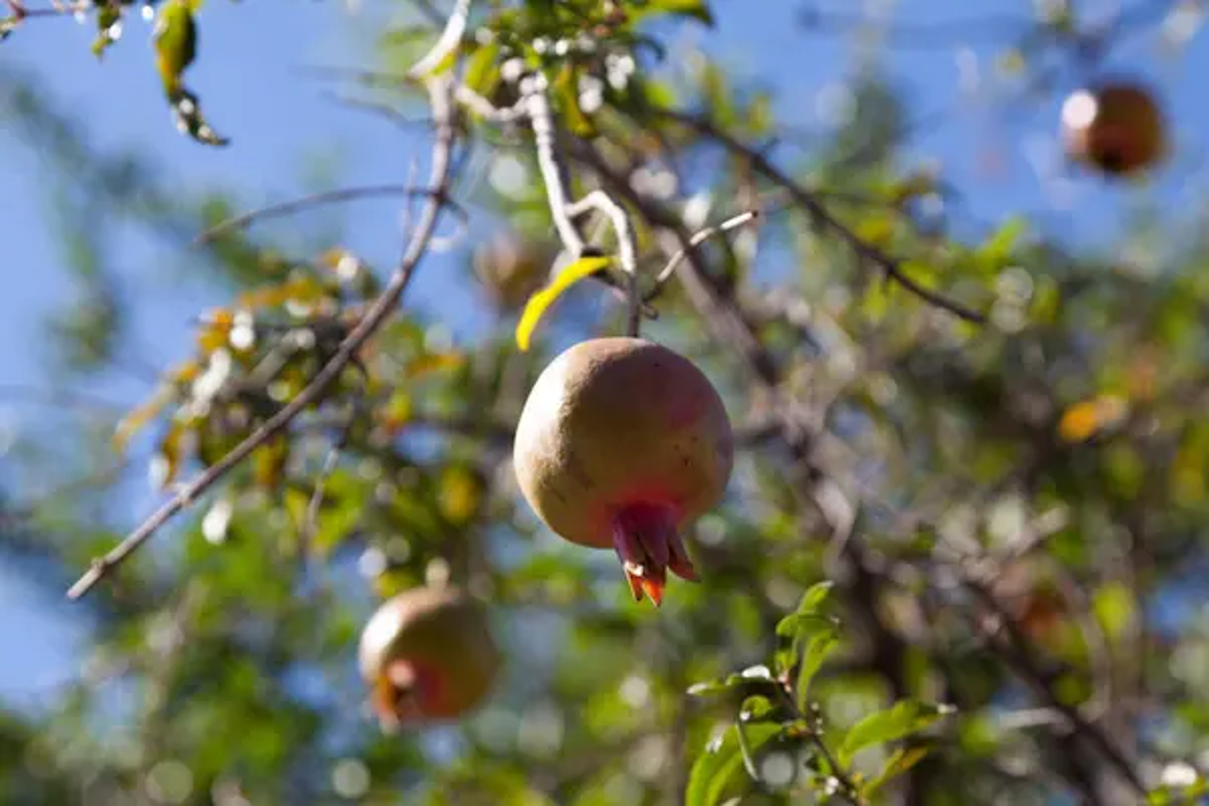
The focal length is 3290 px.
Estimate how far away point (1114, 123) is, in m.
2.457
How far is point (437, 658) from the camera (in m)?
1.742
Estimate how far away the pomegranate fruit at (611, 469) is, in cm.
136.4
